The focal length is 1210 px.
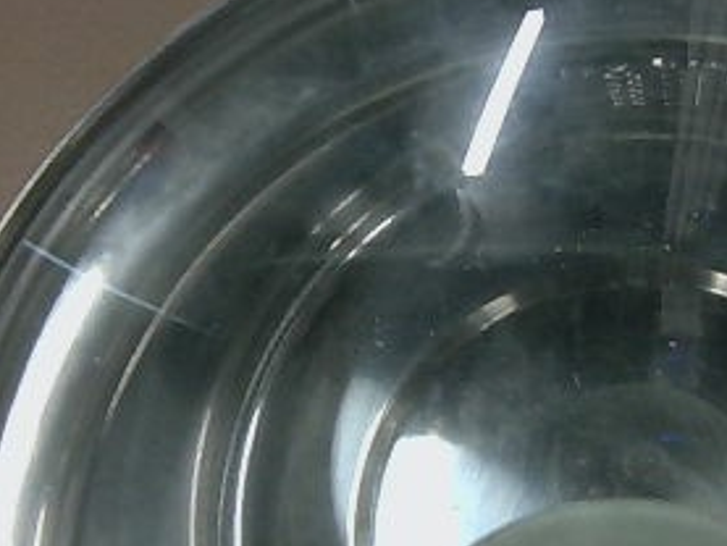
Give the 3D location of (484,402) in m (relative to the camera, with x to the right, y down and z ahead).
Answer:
(0.028, 0.030, 0.281)

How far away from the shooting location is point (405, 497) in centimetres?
28.4

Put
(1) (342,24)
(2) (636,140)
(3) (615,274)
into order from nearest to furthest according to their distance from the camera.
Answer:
(1) (342,24) < (2) (636,140) < (3) (615,274)

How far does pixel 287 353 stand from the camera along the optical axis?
26.7 cm

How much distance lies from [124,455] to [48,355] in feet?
0.099

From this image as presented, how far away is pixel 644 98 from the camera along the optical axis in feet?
0.726

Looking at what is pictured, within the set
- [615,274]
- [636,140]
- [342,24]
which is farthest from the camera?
[615,274]

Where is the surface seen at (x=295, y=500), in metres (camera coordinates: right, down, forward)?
(-0.015, 0.051, 0.275)

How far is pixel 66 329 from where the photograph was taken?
212 mm

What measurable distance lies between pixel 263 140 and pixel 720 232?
0.105m

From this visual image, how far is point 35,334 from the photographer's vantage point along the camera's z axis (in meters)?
0.210

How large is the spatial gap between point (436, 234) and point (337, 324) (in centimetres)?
3.0

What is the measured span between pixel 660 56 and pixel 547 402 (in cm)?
9.8

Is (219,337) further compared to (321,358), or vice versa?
(321,358)

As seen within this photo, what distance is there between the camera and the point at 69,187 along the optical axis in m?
0.203

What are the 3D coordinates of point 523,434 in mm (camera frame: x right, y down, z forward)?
(37, 38, 280)

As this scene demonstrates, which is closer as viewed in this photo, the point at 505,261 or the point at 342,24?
the point at 342,24

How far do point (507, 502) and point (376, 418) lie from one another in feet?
0.120

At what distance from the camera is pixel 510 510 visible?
28.1cm

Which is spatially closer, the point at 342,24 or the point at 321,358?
the point at 342,24

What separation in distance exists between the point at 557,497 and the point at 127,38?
0.568ft

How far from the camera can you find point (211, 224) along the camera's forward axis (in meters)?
0.218

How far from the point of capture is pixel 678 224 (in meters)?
0.256
